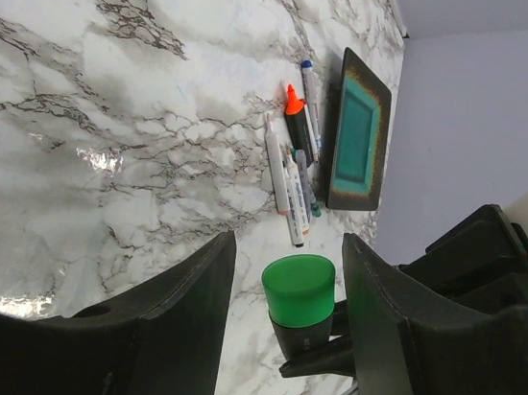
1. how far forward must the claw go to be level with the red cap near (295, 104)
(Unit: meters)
Roughly 0.246 meters
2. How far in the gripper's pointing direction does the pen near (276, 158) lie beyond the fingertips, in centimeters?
Roughly 19.4 centimeters
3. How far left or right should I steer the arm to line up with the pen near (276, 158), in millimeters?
23 millimeters to the left
